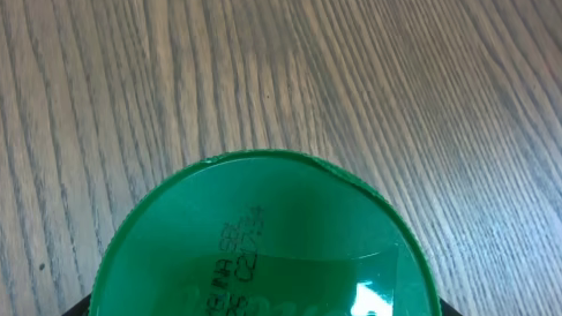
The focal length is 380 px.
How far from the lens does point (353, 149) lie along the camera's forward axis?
0.174 m

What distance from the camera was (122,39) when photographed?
6.82 inches

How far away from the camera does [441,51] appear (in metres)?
0.196

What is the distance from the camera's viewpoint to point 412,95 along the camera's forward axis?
186 mm

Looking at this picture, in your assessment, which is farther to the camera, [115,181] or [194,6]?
[194,6]

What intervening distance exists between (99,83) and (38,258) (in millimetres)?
79

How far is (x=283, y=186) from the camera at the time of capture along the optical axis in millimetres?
76

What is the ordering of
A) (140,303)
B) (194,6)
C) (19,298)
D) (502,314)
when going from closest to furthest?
(140,303)
(19,298)
(502,314)
(194,6)

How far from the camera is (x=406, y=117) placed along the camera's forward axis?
0.599ft

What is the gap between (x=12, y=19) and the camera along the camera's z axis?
0.552 ft

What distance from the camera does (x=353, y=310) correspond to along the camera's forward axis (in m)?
0.071

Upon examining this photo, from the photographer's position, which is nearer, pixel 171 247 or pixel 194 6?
pixel 171 247

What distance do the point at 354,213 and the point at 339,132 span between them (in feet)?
0.339

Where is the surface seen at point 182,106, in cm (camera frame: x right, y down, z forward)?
(-4.5, -2.3, 16.8)

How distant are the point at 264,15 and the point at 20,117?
0.122 m

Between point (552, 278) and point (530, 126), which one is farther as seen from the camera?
point (530, 126)

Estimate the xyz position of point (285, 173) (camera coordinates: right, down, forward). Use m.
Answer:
(0.001, 0.003, 0.077)

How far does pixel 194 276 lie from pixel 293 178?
2.8 centimetres

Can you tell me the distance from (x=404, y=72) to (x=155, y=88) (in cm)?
12.0

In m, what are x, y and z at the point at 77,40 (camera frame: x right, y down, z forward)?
(-0.095, -0.055, 0.170)

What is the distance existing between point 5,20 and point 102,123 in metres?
0.071

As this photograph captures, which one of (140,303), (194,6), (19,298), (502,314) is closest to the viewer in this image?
(140,303)

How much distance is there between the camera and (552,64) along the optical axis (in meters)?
0.203
